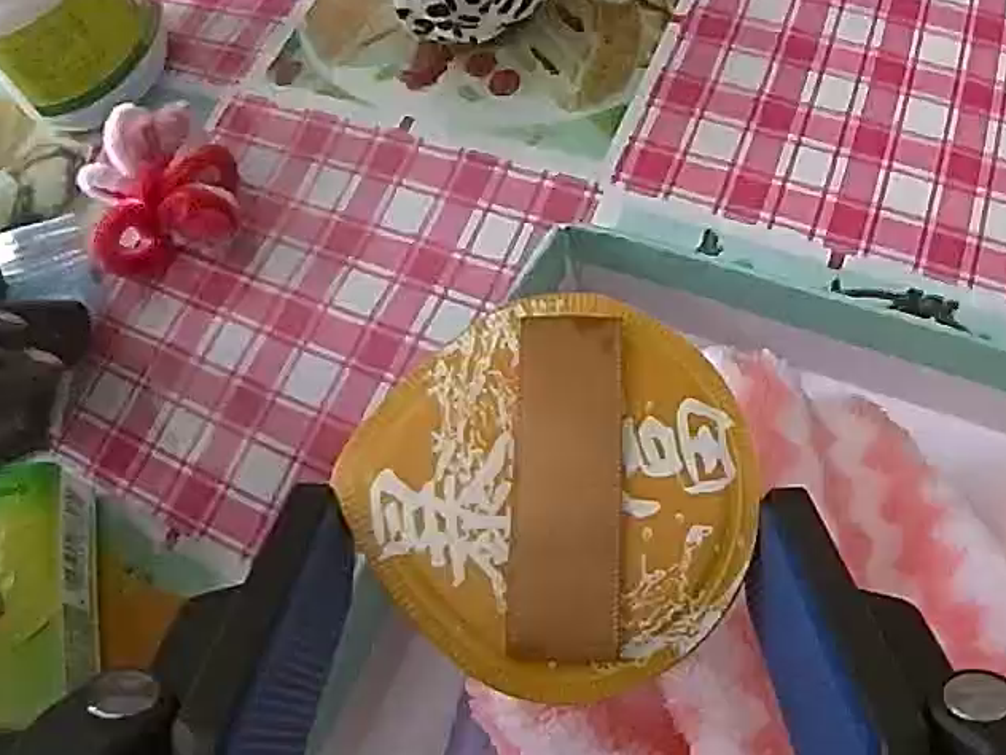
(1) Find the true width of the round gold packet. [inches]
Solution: About 1.9 in.
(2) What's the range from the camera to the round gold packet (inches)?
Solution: About 4.4 in.
